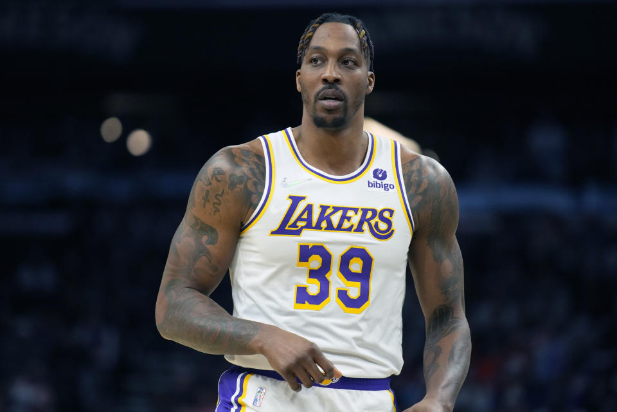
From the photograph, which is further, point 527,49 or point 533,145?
point 533,145

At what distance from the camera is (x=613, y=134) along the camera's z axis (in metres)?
30.5

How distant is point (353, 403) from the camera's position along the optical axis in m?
7.41

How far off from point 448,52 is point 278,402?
63.5ft

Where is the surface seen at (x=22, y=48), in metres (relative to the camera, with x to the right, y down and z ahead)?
(-4.37, -2.41, 27.02)

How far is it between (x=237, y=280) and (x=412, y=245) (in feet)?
3.06

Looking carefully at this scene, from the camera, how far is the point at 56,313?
3027 cm

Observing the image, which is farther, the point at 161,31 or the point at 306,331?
the point at 161,31

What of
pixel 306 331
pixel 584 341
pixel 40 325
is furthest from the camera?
pixel 40 325

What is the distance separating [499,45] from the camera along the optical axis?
2591 cm

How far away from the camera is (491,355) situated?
2502 cm

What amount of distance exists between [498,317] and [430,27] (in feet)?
14.5

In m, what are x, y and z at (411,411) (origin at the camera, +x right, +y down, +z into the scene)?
(0.41, 0.81, 6.94)

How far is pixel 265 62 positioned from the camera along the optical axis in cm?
2719

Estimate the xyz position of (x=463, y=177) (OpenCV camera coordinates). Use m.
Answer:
(2.75, -0.51, 31.22)

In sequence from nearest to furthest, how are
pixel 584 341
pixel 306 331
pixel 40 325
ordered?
1. pixel 306 331
2. pixel 584 341
3. pixel 40 325

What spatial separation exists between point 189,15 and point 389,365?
19.4 meters

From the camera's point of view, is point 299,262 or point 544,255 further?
point 544,255

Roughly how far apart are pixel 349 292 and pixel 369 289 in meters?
0.11

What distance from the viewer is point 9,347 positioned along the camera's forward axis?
28281mm

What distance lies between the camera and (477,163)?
31.2m

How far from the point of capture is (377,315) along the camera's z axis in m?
7.62

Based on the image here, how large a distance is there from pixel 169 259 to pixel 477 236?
23655 millimetres
